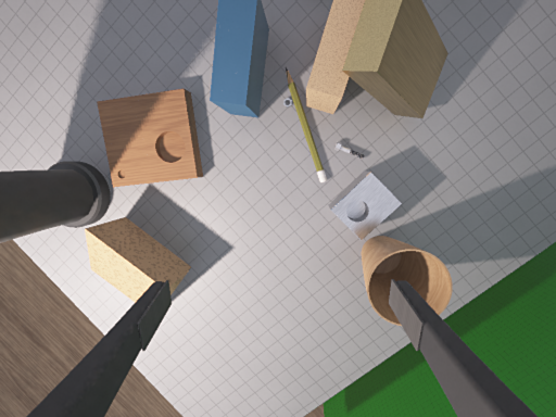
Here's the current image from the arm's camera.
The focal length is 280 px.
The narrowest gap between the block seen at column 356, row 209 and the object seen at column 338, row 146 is 0.6 inches.
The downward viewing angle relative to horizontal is 80 degrees.
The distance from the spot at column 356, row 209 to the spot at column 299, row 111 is 5.4 inches.
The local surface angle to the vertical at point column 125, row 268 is 54 degrees.
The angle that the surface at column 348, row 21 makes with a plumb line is 90 degrees.
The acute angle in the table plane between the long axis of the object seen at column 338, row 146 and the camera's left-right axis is 23 degrees.
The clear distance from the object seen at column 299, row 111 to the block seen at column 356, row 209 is 0.9 inches.
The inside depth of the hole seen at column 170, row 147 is 0.4 inches.
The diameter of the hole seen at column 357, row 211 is 1.0 inches.
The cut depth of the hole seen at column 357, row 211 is 0.8 inches.
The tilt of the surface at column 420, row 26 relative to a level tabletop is 51 degrees.
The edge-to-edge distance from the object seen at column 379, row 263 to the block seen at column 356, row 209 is 0.5 inches.
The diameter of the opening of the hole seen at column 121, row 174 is 0.4 inches.
